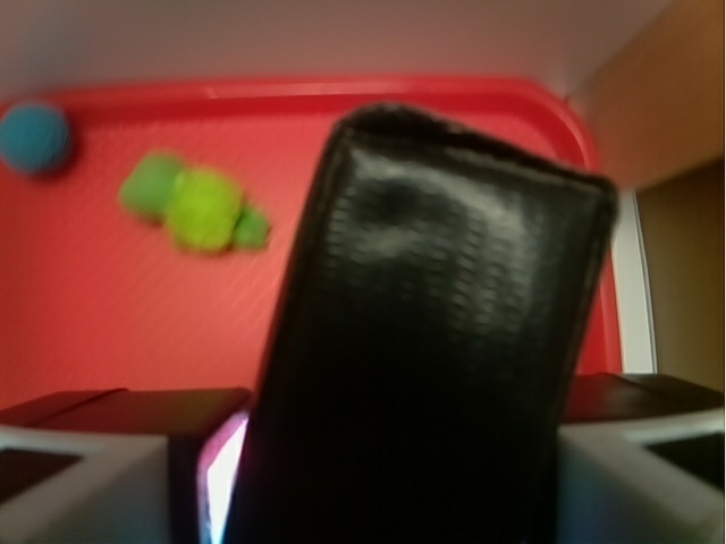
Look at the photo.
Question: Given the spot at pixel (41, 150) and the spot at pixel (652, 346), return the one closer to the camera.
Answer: The spot at pixel (41, 150).

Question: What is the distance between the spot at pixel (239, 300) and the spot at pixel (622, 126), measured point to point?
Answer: 10.3 in.

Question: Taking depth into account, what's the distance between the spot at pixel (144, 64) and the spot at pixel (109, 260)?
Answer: 4.8 in.

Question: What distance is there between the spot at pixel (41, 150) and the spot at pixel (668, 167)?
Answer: 14.4 in.

